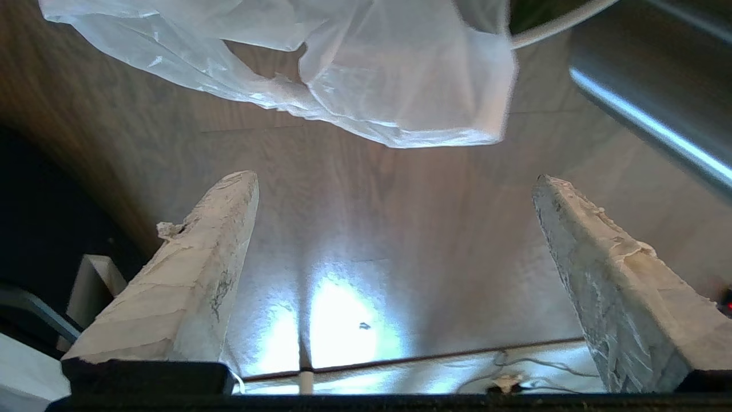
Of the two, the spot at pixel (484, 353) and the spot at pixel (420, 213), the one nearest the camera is the spot at pixel (420, 213).
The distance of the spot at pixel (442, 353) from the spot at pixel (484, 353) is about one hundred twenty-seven millimetres.
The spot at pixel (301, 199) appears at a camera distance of five hundred seventy-nine millimetres.
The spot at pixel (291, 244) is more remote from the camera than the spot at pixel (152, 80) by two hundred nineteen millimetres.
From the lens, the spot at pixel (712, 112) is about three hundred six millimetres away.
